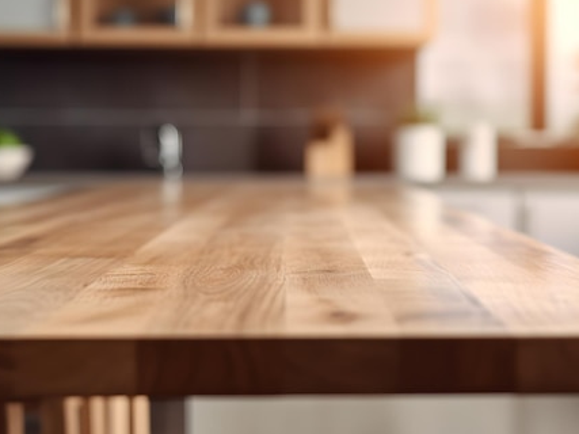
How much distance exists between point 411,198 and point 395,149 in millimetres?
1872

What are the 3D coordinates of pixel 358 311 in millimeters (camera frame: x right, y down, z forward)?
(56, 76, 786)

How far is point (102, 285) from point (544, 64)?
3.83 m

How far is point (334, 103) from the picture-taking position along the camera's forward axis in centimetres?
440

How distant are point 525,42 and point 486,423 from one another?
2.17 meters

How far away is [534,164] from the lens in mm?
4414

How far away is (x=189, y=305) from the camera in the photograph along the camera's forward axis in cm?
81

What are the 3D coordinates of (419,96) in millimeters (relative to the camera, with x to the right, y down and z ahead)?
(586, -540, 4396)

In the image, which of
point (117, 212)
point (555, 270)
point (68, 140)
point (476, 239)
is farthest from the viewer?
point (68, 140)

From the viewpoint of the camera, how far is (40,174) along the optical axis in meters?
4.25

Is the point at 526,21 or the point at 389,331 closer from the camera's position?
the point at 389,331

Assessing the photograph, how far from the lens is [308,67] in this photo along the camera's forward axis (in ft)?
14.4

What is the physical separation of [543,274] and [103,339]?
49 centimetres

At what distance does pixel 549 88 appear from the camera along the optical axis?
175 inches

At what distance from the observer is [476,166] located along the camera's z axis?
4.06m

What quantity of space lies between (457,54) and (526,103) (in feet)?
1.28

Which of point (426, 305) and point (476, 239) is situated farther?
point (476, 239)

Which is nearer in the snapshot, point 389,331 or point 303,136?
point 389,331

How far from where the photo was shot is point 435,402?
3.03 m

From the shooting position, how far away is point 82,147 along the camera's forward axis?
441cm

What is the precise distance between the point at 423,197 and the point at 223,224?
37.2 inches

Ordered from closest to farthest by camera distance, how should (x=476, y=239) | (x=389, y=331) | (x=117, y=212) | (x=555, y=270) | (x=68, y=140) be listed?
1. (x=389, y=331)
2. (x=555, y=270)
3. (x=476, y=239)
4. (x=117, y=212)
5. (x=68, y=140)

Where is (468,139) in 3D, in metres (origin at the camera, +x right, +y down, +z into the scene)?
(0.74, -0.32, 4.06)
